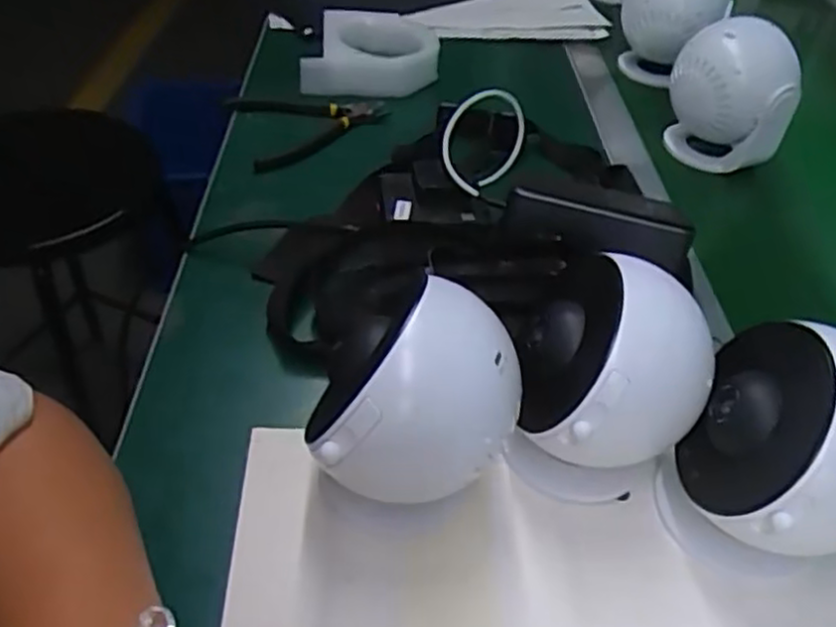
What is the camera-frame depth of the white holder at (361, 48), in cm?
73.0
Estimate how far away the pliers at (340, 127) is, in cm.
66.1
